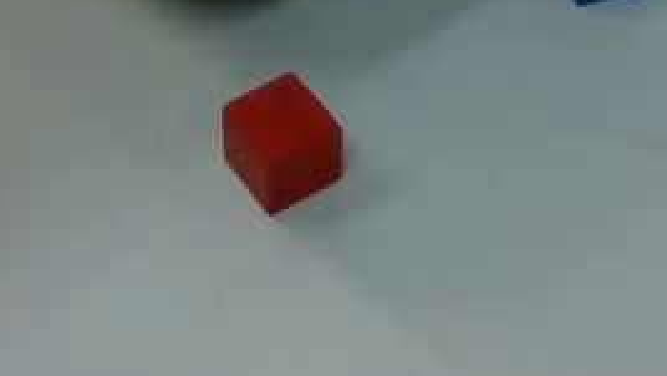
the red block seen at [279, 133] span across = 0.039 m.
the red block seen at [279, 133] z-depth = 0.487 m.
